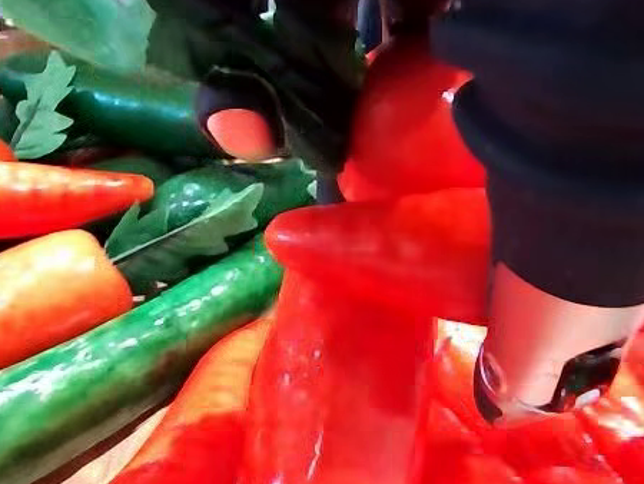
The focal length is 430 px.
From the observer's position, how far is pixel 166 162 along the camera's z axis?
217 millimetres

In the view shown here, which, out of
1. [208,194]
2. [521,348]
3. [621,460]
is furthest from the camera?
[208,194]

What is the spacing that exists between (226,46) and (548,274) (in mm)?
69

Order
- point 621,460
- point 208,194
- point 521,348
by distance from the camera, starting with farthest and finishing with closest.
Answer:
point 208,194 > point 621,460 > point 521,348

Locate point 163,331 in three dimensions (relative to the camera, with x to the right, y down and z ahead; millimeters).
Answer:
(-49, 28, 143)

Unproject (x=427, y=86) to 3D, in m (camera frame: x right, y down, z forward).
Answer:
(0.019, -0.029, 0.077)

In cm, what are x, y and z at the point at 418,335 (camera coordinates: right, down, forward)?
(2.5, 2.4, 10.7)

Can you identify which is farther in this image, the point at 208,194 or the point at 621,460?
the point at 208,194

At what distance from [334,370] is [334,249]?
2.9 cm

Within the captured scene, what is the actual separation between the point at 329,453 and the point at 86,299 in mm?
93

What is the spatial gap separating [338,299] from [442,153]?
0.04m

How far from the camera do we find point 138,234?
172 millimetres

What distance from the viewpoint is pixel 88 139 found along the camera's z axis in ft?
0.73

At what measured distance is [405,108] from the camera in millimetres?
78

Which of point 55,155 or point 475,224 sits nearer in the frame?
point 475,224

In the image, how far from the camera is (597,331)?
6.2 cm

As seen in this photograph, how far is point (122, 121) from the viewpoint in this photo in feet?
0.70

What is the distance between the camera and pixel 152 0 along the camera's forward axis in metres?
0.08

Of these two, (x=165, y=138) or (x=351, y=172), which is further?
(x=165, y=138)

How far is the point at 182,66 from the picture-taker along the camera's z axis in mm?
86

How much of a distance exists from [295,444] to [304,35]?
8.7 cm

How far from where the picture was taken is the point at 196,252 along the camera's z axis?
17.5 centimetres

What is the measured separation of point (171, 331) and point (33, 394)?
3.6cm
